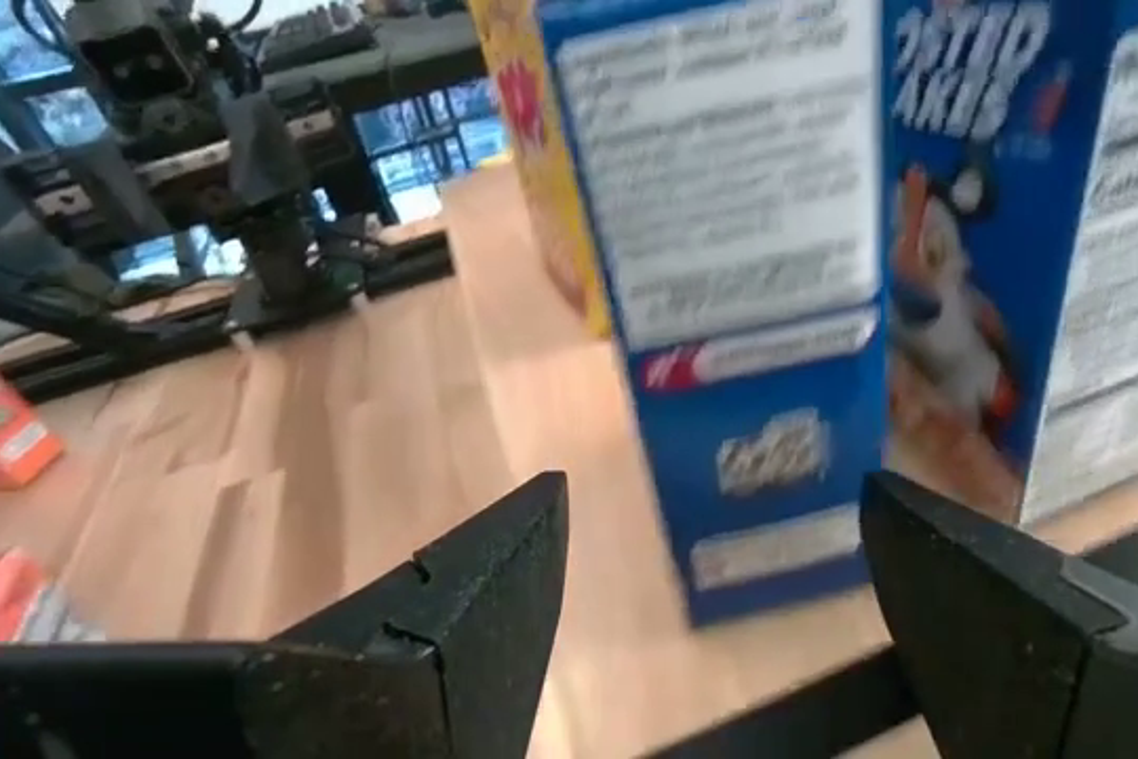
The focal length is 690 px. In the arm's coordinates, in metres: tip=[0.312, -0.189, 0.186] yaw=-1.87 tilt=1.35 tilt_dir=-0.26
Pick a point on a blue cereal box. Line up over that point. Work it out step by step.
Blue cereal box: at (1082, 114)
Spot straight below the gripper: (748, 669)
Offset right in the picture ≈ 0.057 m
Offset up in the picture ≈ 0.021 m
Picture right, in the arm's axes = (cos(yaw), sin(yaw)) = (cos(-1.87), sin(-1.87)) = (-0.295, -0.956)
Picture up, in the arm's axes = (-sin(yaw), cos(yaw)) = (0.956, -0.295)
Move = offset right × picture right + offset up × picture up = 0.057 × (-0.295, -0.956) + 0.021 × (0.956, -0.295) = (0.003, -0.061) m
New position = tip + move = (0.312, -0.189) + (0.003, -0.061) = (0.315, -0.250) m
Length of the move = √(0.003² + (-0.061)²) = 0.061 m
Already lined up (within 0.02 m)? 0.061 ≥ 0.02, so no
